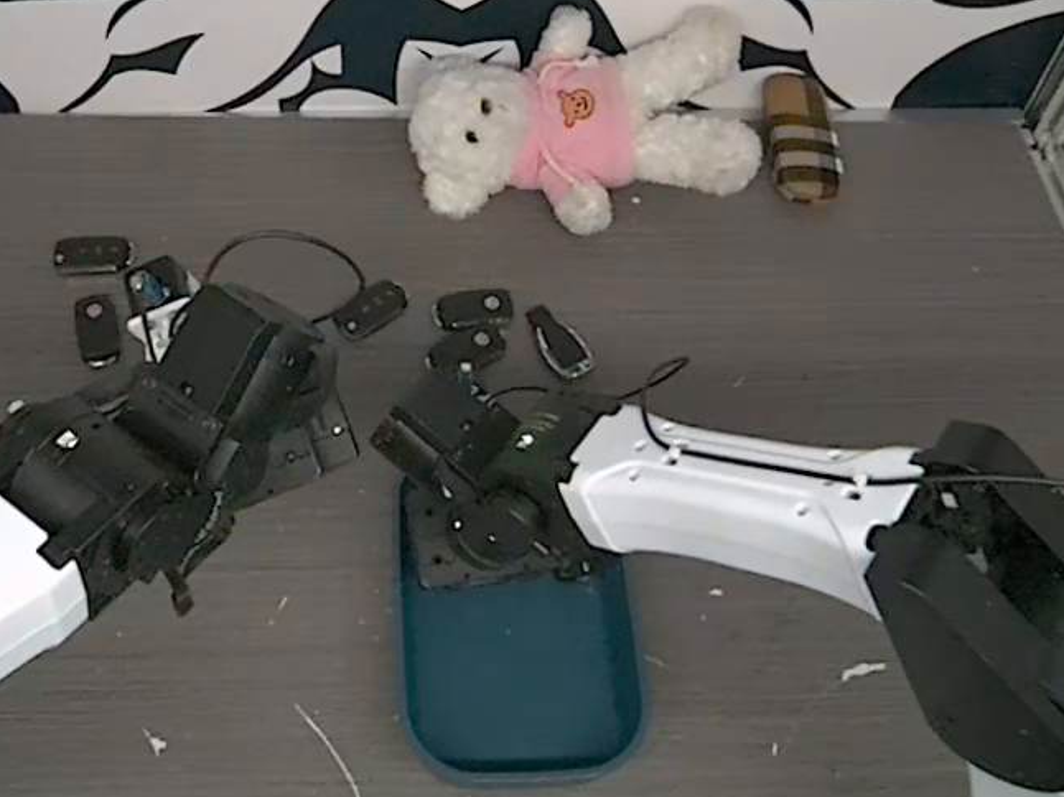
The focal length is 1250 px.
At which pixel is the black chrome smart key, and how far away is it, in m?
(559, 341), 1.051 m
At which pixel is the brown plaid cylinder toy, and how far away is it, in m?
(806, 153), 1.150 m
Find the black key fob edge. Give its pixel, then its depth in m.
(455, 312), 1.059 m
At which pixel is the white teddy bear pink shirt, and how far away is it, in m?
(580, 124), 1.114 m
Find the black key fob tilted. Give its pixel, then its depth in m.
(366, 310), 1.063 m
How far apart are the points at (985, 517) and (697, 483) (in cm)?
12.4
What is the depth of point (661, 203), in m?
1.148
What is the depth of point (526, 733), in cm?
84.2
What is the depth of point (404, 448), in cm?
74.1
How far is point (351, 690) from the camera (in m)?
0.880
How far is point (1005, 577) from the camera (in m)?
0.542
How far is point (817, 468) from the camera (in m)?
0.561
